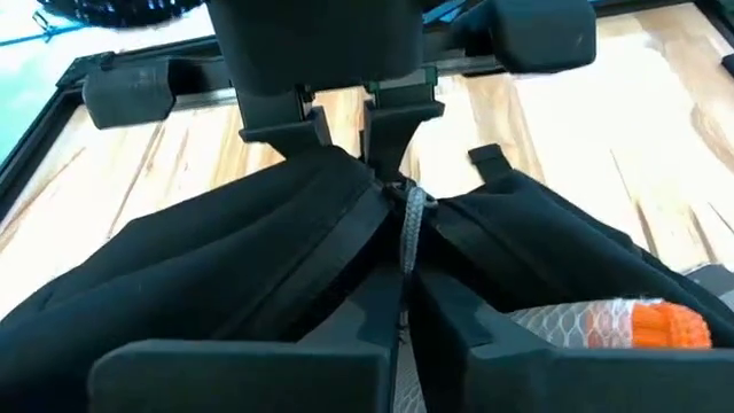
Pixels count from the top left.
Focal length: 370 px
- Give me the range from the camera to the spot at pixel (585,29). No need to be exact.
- about 13 cm
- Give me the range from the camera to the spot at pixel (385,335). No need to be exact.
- about 6 cm
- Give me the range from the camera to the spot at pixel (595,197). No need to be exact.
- about 28 cm
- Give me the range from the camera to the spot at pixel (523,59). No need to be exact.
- about 13 cm
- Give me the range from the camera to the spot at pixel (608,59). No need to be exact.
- about 36 cm
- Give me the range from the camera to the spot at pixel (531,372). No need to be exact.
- about 4 cm
